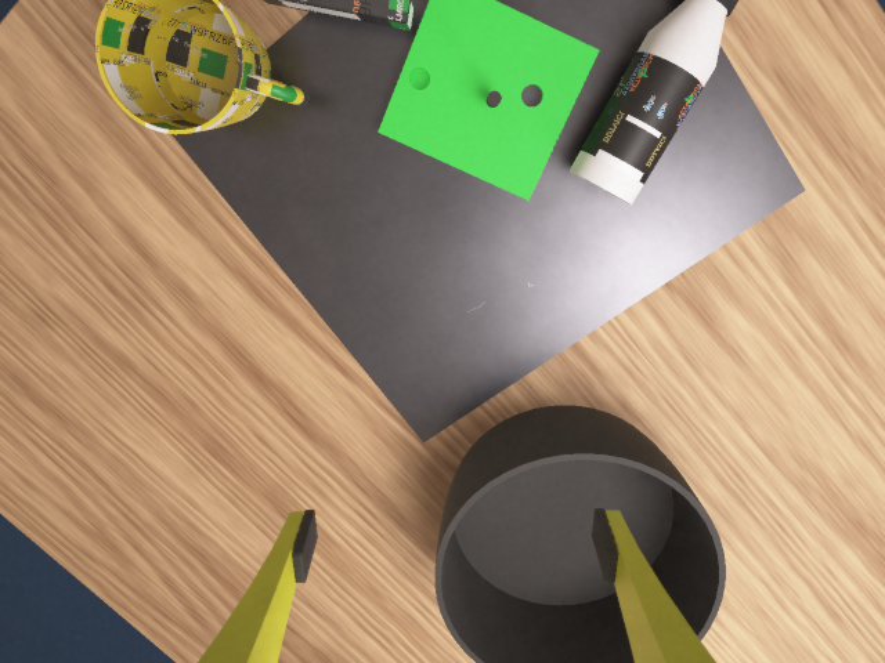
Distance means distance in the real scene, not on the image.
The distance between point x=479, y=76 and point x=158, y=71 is 8.6 in.
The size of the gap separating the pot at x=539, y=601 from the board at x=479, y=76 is 6.4 in.
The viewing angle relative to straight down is 17°.
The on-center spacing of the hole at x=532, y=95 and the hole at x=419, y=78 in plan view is 3.1 in.
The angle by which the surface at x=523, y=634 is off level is 86°.
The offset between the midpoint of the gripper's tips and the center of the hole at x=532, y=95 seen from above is 4.6 in.
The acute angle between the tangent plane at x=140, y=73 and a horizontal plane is 85°.
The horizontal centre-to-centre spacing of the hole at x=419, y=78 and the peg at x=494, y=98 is 2.1 in.
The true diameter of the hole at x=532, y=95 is 0.6 in.
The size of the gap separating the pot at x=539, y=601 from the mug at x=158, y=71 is 10.7 in.
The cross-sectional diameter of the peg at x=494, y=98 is 0.4 in.
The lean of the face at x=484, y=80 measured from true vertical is 90°.
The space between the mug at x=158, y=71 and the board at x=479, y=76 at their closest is 2.1 in.
